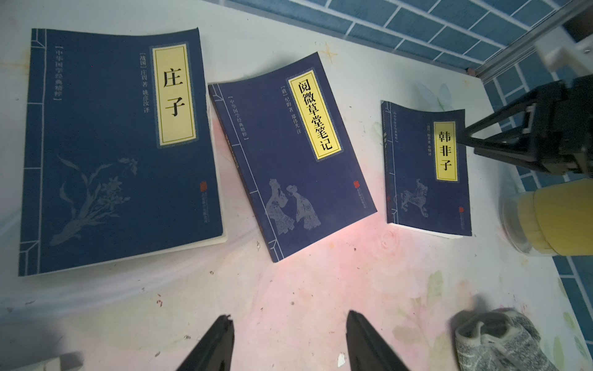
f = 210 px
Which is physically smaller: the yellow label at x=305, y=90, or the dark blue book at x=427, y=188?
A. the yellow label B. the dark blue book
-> A
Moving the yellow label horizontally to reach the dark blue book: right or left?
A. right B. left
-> A
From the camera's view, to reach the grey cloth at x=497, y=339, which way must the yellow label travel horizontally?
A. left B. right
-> B
